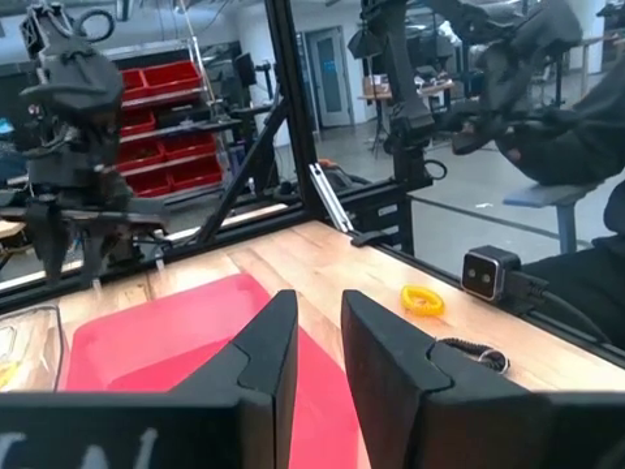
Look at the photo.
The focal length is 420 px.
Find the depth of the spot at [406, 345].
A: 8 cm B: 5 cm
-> A
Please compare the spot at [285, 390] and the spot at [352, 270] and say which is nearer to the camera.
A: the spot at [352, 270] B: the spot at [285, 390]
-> B
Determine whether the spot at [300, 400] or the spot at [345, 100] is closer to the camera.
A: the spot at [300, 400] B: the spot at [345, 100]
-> A
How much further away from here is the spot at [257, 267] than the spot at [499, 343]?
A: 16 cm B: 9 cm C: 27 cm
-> C
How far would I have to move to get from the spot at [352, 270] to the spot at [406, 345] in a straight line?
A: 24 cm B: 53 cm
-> B
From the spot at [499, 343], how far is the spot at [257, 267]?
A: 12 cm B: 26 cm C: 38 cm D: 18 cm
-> C
